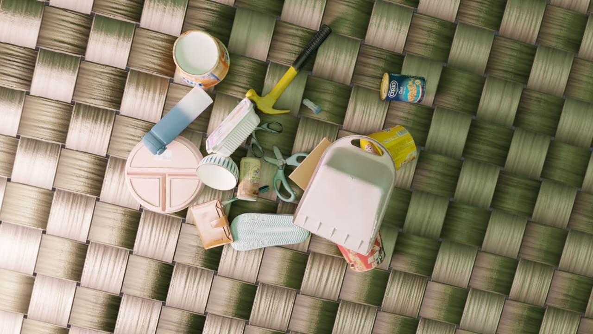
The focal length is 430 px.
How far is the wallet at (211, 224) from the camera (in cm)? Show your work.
Opposite edges: (204, 202), (219, 246)
Physical size parallel to the image plane ≈ 13.1 cm
Size in the image = sqrt((219 - 204)^2 + (246 - 202)^2) = 46 px
Distance from the camera = focal length * physical size / size in the image = 430 * 13.1 / 46 = 122.5 cm
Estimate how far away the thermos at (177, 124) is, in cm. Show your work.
Opposite edges: (147, 149), (205, 91)
Physical size parallel to the image plane ≈ 22.4 cm
Size in the image = sqrt((205 - 147)^2 + (149 - 91)^2) = 82 px
Distance from the camera = focal length * physical size / size in the image = 430 * 22.4 / 82 = 117.5 cm
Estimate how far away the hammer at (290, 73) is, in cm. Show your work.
Opposite edges: (249, 99), (330, 28)
Physical size parallel to the image plane ≈ 30.5 cm
Size in the image = sqrt((330 - 249)^2 + (99 - 28)^2) = 108 px
Distance from the camera = focal length * physical size / size in the image = 430 * 30.5 / 108 = 121.4 cm
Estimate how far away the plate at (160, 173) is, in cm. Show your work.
Opposite edges: (126, 183), (203, 184)
Physical size parallel to the image plane ≈ 21.9 cm
Size in the image = sqrt((203 - 126)^2 + (184 - 183)^2) = 77 px
Distance from the camera = focal length * physical size / size in the image = 430 * 21.9 / 77 = 122.3 cm
